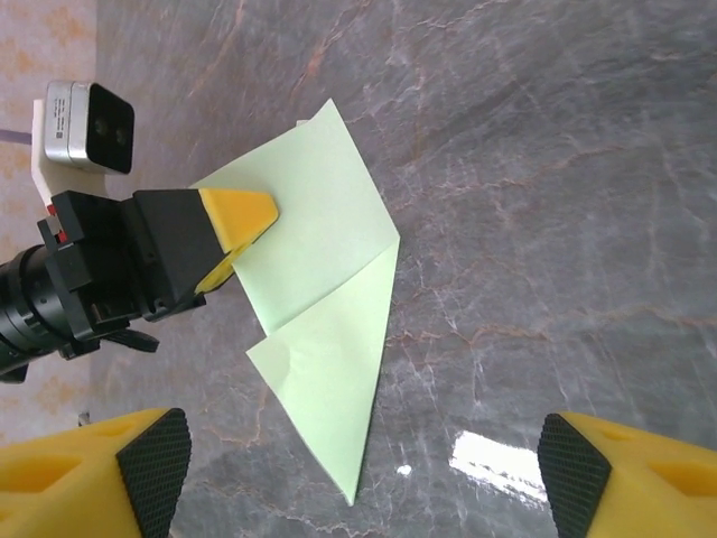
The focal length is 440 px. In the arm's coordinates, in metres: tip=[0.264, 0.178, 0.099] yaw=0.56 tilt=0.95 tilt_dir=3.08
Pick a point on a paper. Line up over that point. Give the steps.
Paper: at (314, 213)
Where the gripper would land: (547, 375)
Gap right in the picture ≈ -0.121 m
Gap up in the picture ≈ 0.069 m
Picture right, in the arm's axes = (cos(yaw), sin(yaw)) = (cos(0.56), sin(0.56)) = (0.847, 0.531)
Picture up, in the arm's axes = (-sin(yaw), cos(yaw)) = (-0.531, 0.847)
Move = gap right · picture right + gap up · picture up = -0.121 · (0.847, 0.531) + 0.069 · (-0.531, 0.847) = (-0.139, -0.006) m
Goal = tip + move = (0.264, 0.178) + (-0.139, -0.006) = (0.125, 0.172) m
Length of the move = √((-0.139)² + (-0.006)²) = 0.139 m
Lined up to begin with (within 0.02 m)? 0.139 ≥ 0.02, so no
